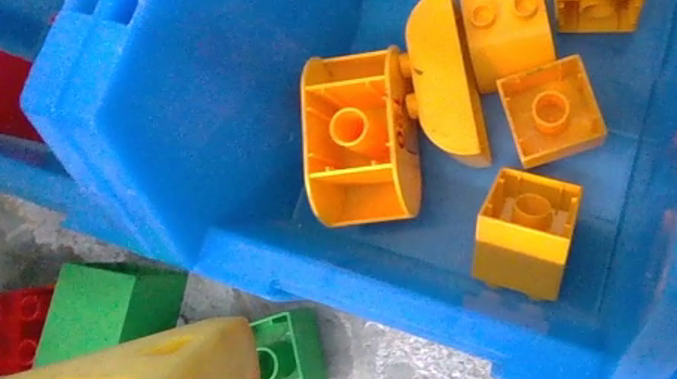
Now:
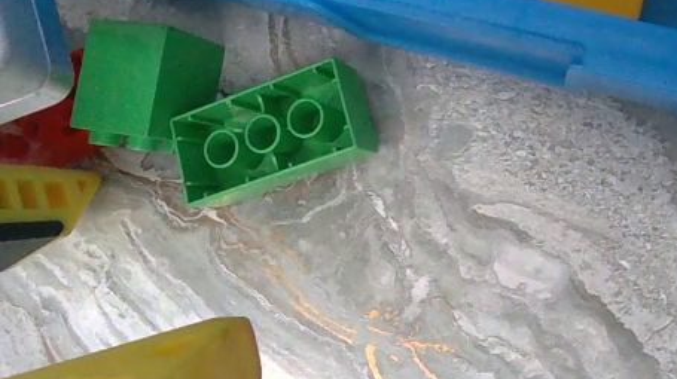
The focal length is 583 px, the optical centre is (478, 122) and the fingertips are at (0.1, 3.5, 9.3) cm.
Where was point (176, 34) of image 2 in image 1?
[143, 280]
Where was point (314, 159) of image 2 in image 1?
out of view
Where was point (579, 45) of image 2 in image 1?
[499, 356]
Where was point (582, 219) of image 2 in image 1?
out of view
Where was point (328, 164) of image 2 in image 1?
out of view
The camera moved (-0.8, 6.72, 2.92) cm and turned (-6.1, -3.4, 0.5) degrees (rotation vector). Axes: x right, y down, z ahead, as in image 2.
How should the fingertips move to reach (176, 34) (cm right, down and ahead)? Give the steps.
Match in image 1: (143, 280)
Lens distortion: small
Corrected for the turn = (143, 280) rotated by (6.1, 3.4, -0.5) degrees = (195, 214)
Shift in y = 214 - 34 = 180 px
Pixels from centre = 214 - 122 = 92 px
Depth = (focal length * move down - pixels from centre * move ahead) / shift = (583 * 6.72 - 92 * 2.92) / 180 = (3917.76 - 268.64) / 180 = 3649.12 / 180 = 20.3 cm
Right of the camera = (x - centre x) * depth / focal length = (176 - 478) * 20.3 / 583 = -10.5 cm
Down from the camera = (y - centre y) * depth / focal length = (34 - 122) * 20.3 / 583 = -3.1 cm
Offset = (right, down, depth) - fingertips = (-10.5, -3.1, 20.3) - (0.1, 3.5, 9.3) = (-10.6, -6.6, 11.0) cm
If I closed now, would that point be between the fingertips? no
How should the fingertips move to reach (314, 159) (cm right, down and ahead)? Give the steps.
Match in image 1: out of view, so can't triangulate
Depth by eye ≈ 18.5 cm
Right of the camera = (x - centre x) * depth / focal length = (314 - 478) * 18.5 / 583 = -5.2 cm
Down from the camera = (y - centre y) * depth / focal length = (159 - 122) * 18.5 / 583 = 1.2 cm
Offset = (right, down, depth) - fingertips = (-5.2, 1.2, 18.5) - (0.1, 3.5, 9.3) = (-5.3, -2.3, 9.2) cm
If I closed now, would that point be between the fingertips? no
